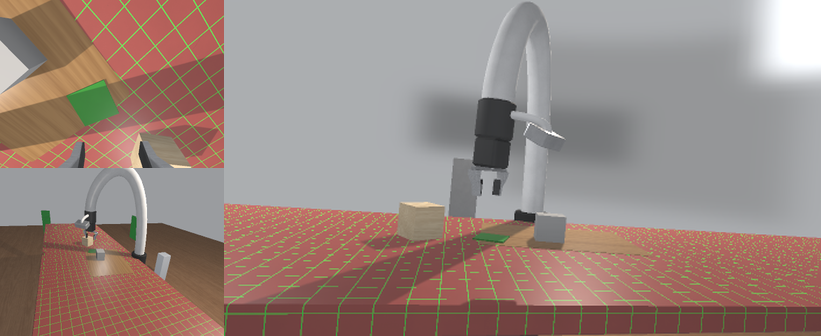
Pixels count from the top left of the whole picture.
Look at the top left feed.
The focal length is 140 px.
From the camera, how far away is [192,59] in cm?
17.9

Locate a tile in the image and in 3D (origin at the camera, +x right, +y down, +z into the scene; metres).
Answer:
(93, 103), at (-0.026, 0.028, 0.185)

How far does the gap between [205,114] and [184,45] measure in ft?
0.369

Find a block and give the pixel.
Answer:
(162,151)

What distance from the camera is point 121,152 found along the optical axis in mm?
224

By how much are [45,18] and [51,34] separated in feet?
0.051

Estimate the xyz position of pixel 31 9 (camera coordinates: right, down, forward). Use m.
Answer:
(-0.084, -0.076, 0.147)

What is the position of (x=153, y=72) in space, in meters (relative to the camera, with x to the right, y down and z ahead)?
(0.053, -0.013, 0.181)

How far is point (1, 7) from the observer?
144 millimetres

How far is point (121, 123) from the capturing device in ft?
0.669

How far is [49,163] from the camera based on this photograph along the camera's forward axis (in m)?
0.222

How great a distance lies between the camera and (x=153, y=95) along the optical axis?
192mm

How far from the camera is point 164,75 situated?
183mm

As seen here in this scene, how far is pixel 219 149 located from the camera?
0.775 feet
